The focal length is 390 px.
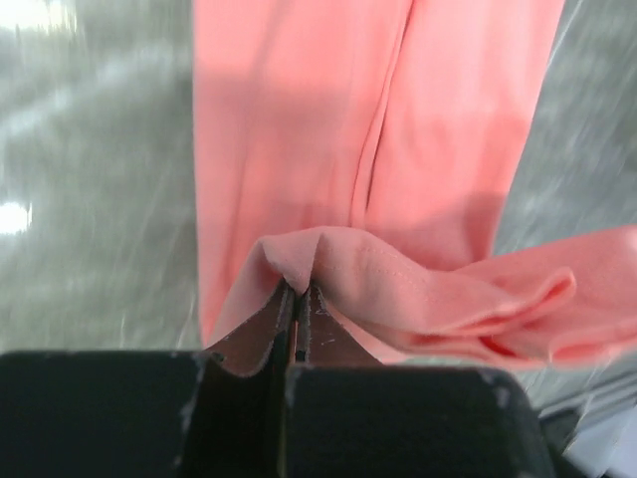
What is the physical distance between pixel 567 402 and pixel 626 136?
0.331 metres

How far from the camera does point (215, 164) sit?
183mm

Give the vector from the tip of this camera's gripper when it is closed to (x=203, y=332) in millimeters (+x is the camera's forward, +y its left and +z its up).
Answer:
(62, 56, -31)

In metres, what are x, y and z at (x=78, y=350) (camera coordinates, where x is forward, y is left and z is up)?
(0.192, 0.119, -0.054)

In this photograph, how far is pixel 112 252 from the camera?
7.03 inches

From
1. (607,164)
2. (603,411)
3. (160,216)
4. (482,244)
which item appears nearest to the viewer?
(160,216)

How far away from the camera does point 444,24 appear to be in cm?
21.0

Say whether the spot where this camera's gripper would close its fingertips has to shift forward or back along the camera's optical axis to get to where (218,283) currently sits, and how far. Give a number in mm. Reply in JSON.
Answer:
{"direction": "forward", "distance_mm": 52}

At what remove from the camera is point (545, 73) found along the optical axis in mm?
262

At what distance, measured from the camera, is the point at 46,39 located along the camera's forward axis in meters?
0.142

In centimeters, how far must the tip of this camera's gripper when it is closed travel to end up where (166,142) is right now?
9.0

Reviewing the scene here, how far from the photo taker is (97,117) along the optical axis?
0.515 feet

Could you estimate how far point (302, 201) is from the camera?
208 millimetres

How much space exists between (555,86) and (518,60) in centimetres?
5.5

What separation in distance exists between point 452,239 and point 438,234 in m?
0.014

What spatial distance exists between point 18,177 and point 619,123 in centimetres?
41.4

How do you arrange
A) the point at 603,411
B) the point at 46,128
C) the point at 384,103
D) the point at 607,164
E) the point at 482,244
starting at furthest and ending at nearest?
the point at 603,411 > the point at 607,164 > the point at 482,244 > the point at 384,103 > the point at 46,128

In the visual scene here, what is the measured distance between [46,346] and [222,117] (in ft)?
0.441

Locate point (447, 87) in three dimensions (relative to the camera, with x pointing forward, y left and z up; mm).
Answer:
(224, -75, 89)

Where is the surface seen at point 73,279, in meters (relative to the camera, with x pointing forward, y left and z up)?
(0.175, 0.110, -0.017)

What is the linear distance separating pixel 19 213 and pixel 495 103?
25.9cm

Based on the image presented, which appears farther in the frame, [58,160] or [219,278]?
[219,278]

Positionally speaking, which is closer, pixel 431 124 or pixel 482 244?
pixel 431 124

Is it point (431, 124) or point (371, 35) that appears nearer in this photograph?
point (371, 35)

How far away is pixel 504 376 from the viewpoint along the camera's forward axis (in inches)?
1.31

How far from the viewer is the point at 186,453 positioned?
0.033m

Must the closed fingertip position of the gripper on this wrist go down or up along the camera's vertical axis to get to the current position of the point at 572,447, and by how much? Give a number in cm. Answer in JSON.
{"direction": "down", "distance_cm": 27.5}
